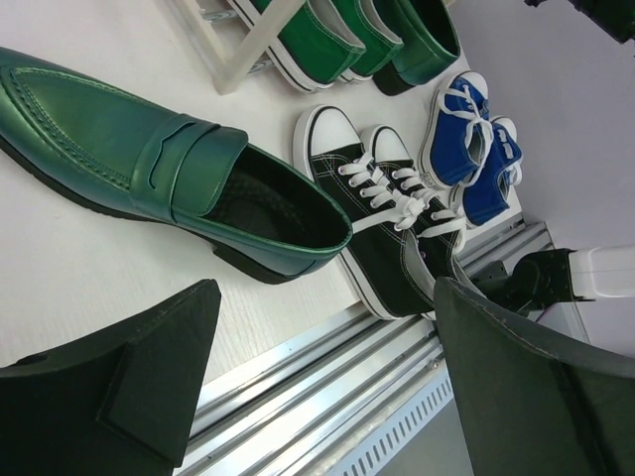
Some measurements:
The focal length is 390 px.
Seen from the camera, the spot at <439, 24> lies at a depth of 0.51 m.
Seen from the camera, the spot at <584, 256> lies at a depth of 0.42 m.
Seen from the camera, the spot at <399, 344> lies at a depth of 0.46 m.
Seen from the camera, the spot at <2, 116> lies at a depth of 0.24 m.
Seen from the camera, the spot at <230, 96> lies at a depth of 0.40 m.
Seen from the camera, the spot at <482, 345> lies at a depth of 0.10 m.
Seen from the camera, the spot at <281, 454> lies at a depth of 0.35 m.
